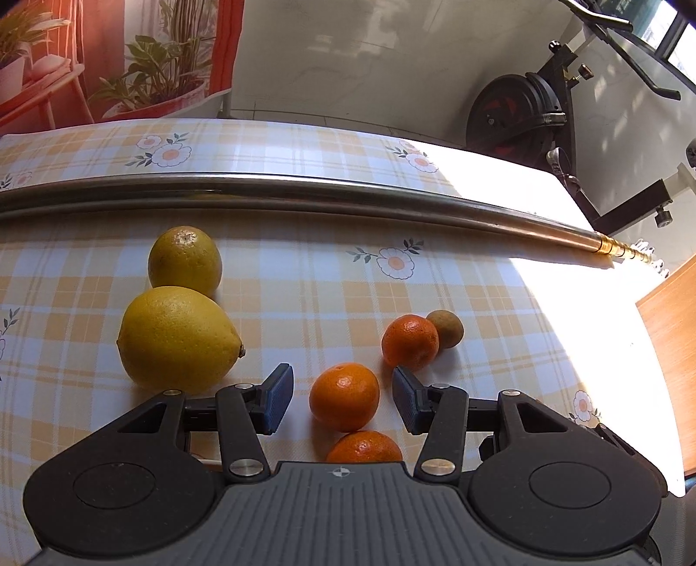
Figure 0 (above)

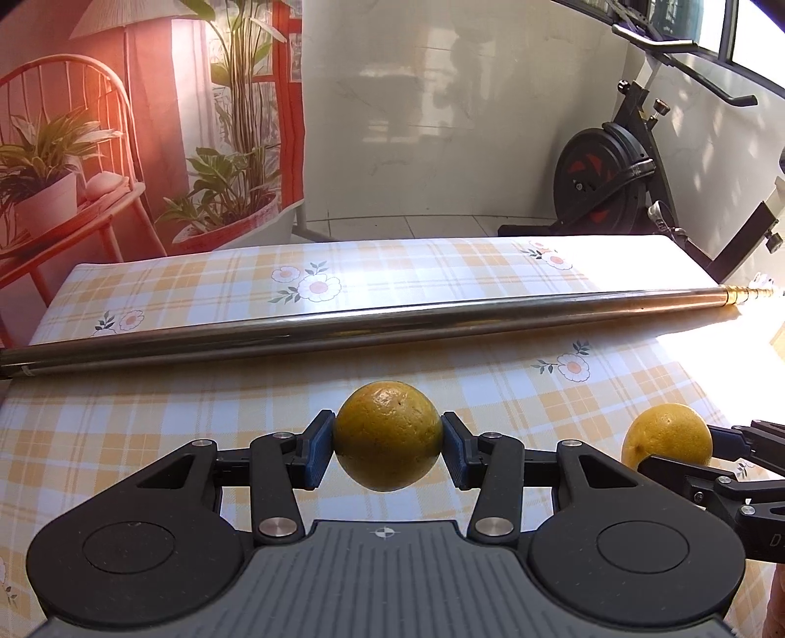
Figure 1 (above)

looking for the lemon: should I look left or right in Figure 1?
right
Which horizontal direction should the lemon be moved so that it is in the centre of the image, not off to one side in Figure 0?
right
